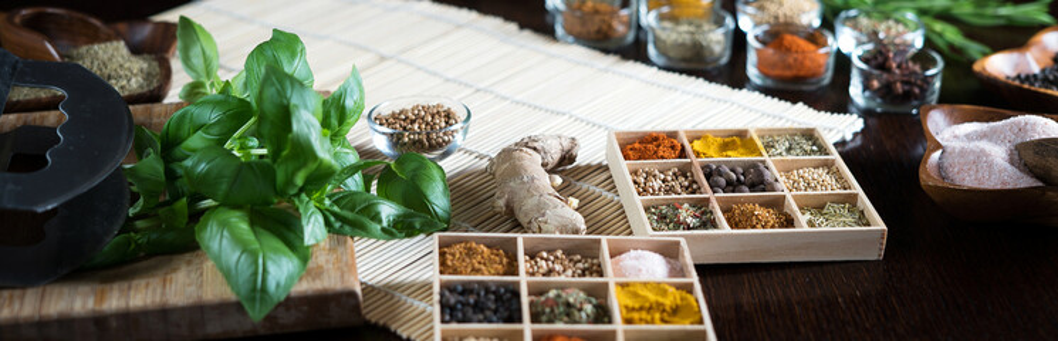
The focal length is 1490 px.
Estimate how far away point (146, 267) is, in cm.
87.8
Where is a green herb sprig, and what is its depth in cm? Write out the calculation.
Location: (266, 174)
Edges: (124, 168), (445, 182)
Apparent size = sqrt((445 - 124)**2 + (182 - 168)**2) = 321 px
Actual size ~ 19.3 cm
Depth = focal length * actual size / apparent size = 1490 * 19.3 / 321 = 89.6 cm
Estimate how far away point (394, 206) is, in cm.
93.3
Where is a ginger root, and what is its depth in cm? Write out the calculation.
Location: (536, 183)
Edges: (521, 139), (553, 232)
Apparent size = sqrt((553 - 521)**2 + (232 - 139)**2) = 98 px
Actual size ~ 6.5 cm
Depth = focal length * actual size / apparent size = 1490 * 6.5 / 98 = 98.8 cm
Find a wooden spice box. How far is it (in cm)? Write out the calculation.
Location: (720, 202)
Edges: (609, 168), (885, 233)
Apparent size = sqrt((885 - 609)**2 + (233 - 168)**2) = 284 px
Actual size ~ 18.1 cm
Depth = focal length * actual size / apparent size = 1490 * 18.1 / 284 = 95.0 cm
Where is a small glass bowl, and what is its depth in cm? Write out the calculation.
Location: (419, 138)
Edges: (371, 130), (469, 127)
Apparent size = sqrt((469 - 371)**2 + (130 - 127)**2) = 98 px
Actual size ~ 6.9 cm
Depth = focal length * actual size / apparent size = 1490 * 6.9 / 98 = 104.9 cm
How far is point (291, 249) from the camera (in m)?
0.86
